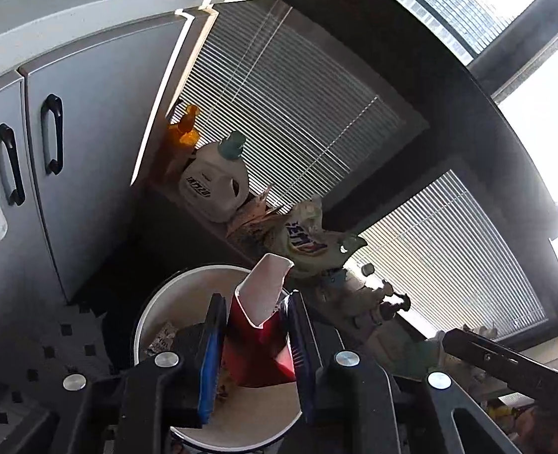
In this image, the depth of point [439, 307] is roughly 84.1 centimetres.
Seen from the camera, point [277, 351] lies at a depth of 10.8 centimetres.
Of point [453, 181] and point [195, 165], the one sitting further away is point [195, 165].
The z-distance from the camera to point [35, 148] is 24.6 centimetres.
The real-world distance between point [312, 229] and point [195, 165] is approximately 31.3 centimetres.
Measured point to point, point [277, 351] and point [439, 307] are 91.1 centimetres apart.
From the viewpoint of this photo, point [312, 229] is 70.7 centimetres away.
